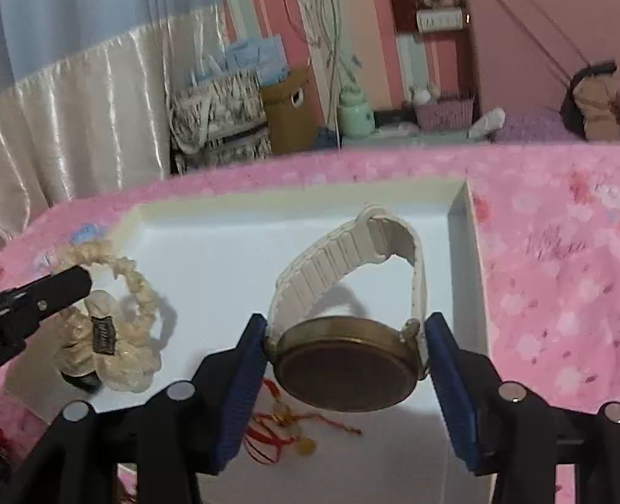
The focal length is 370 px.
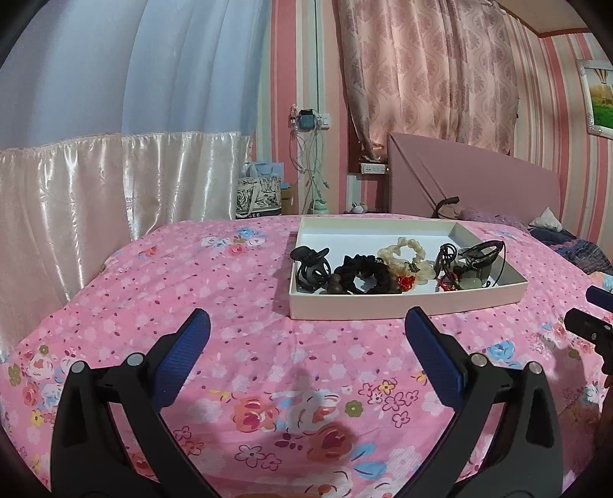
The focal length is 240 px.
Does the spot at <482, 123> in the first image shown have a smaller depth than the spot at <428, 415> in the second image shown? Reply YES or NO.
NO
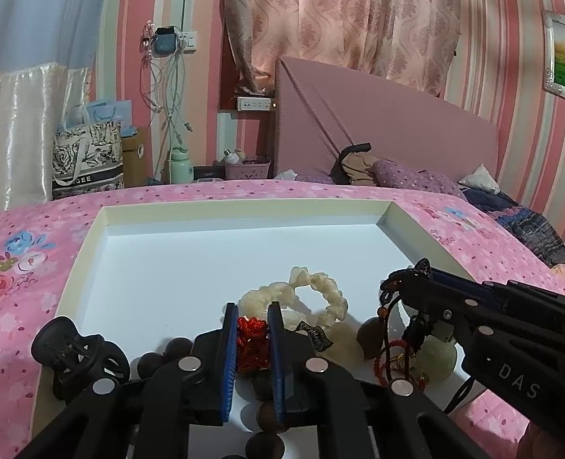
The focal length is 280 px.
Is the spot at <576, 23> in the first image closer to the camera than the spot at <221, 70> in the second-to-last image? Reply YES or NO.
NO
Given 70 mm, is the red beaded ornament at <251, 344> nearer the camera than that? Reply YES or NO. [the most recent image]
NO
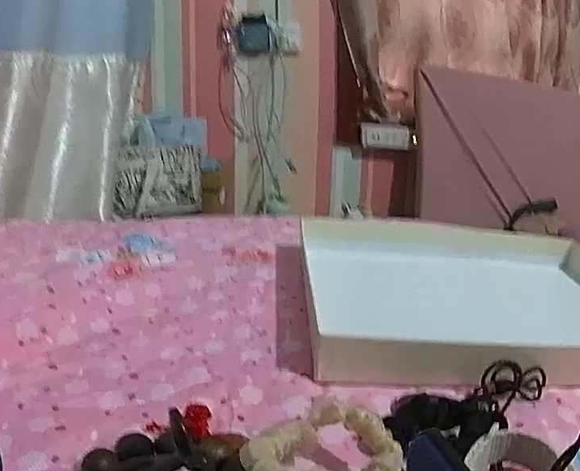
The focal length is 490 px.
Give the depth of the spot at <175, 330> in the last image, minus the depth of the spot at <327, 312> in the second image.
103 mm
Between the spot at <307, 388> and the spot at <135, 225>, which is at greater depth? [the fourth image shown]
the spot at <135, 225>
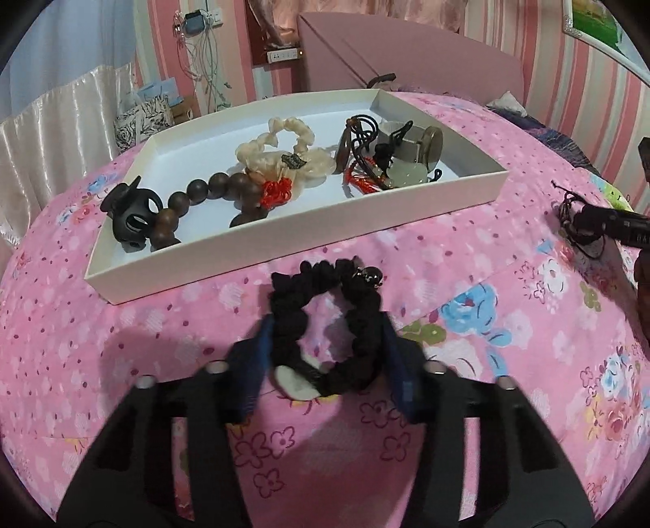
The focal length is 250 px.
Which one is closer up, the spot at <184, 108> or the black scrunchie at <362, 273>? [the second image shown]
the black scrunchie at <362, 273>
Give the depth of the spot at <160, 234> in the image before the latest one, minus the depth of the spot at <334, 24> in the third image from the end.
-494 mm
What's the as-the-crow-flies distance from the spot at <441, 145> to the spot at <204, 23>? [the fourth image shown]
approximately 748 mm
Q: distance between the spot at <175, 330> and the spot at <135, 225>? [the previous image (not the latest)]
approximately 245 mm
